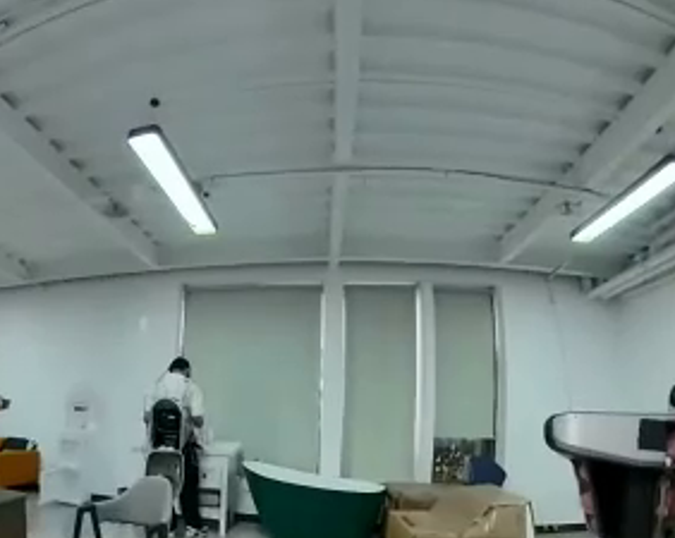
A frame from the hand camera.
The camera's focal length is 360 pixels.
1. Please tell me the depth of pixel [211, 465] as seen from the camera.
2585mm
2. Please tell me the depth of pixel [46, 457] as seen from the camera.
2778mm
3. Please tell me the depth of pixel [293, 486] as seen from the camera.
2456mm
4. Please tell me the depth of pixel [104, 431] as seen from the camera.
2981mm
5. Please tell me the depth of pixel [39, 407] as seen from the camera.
2990mm
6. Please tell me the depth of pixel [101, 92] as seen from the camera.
1797mm
